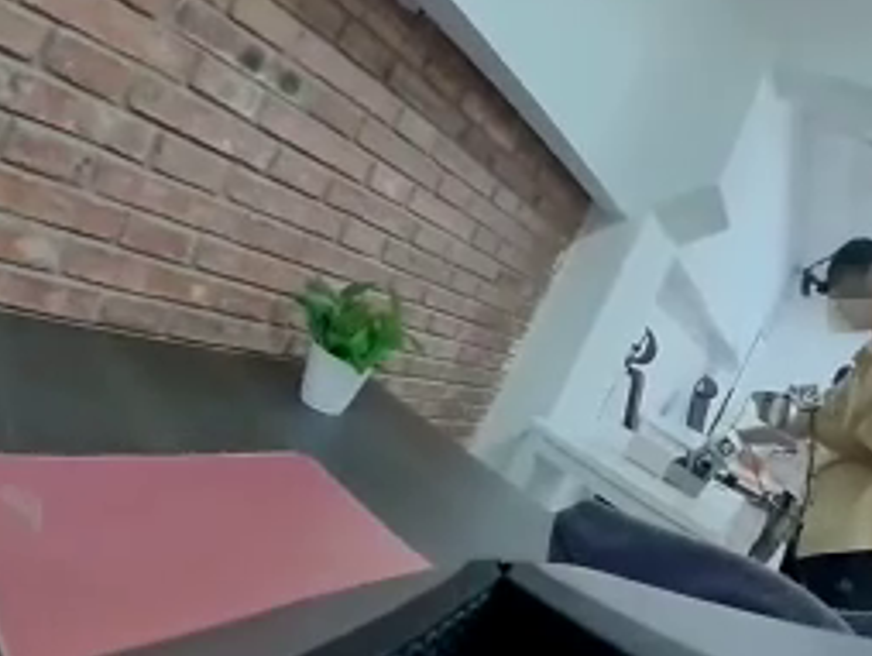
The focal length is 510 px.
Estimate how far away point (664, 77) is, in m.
1.318
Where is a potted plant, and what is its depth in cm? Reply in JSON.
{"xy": [358, 331], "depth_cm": 80.4}
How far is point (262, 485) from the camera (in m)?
0.514
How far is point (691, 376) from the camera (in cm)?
386.7
